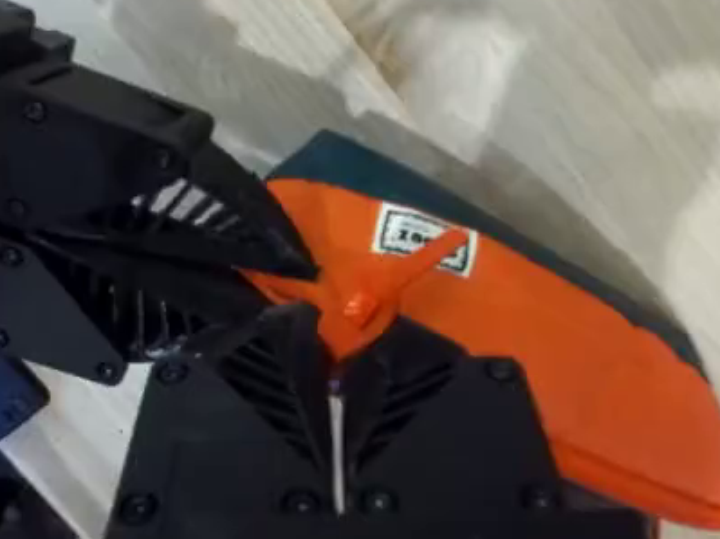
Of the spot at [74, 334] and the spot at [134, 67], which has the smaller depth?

spot at [74, 334]

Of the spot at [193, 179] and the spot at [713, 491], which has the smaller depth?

spot at [193, 179]

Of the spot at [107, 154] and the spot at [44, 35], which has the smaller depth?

spot at [107, 154]

